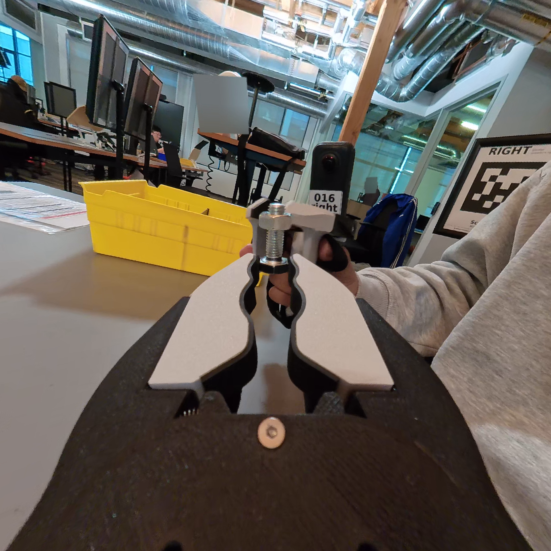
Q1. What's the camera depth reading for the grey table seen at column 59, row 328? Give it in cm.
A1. 21.6 cm

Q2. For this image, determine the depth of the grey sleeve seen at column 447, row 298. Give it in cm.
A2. 30.5 cm

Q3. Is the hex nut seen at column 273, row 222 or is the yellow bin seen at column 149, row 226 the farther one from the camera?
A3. the yellow bin

